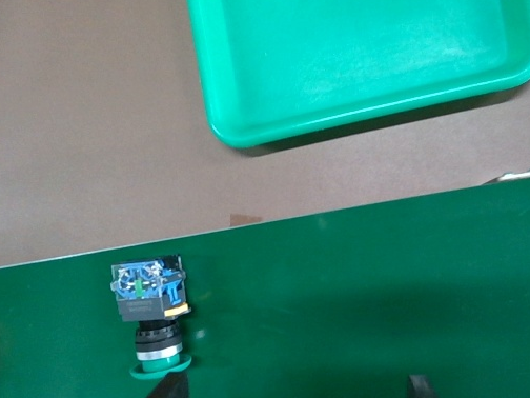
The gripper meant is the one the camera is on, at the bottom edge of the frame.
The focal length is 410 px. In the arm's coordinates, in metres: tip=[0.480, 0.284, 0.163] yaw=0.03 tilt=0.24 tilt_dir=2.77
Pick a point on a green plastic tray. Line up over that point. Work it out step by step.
Green plastic tray: pixel (298, 59)
Where the gripper would land: (343, 328)
Error right in the image: about -0.046 m
Error up in the image: about 0.201 m
Image right, in the arm's axes = (cos(yaw), sin(yaw)) = (cos(0.03), sin(0.03)) = (1.000, 0.030)
Image up, in the arm's axes = (-sin(yaw), cos(yaw)) = (-0.030, 1.000)
Move = error right * image right + error up * image up = -0.046 * (1.000, 0.030) + 0.201 * (-0.030, 1.000) = (-0.052, 0.200) m
Target = tip + move = (0.480, 0.284) + (-0.052, 0.200) = (0.428, 0.484) m
Distance to move = sqrt((-0.052)^2 + 0.200^2) = 0.207 m
Lined up before the move (within 0.02 m)? 0.207 >= 0.02, so no
